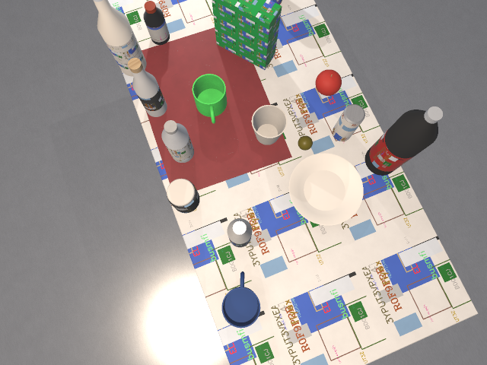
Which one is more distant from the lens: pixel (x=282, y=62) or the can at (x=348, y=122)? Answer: Pixel (x=282, y=62).
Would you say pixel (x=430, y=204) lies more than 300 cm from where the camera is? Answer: No.
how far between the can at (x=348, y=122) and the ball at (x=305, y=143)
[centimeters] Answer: 13.1 cm.
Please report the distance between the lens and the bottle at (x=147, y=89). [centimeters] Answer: 95.2 cm.
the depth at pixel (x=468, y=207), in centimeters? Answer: 182.8 cm.
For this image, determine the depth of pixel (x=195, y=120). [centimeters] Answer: 109.5 cm.
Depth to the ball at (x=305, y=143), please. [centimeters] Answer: 104.0 cm.
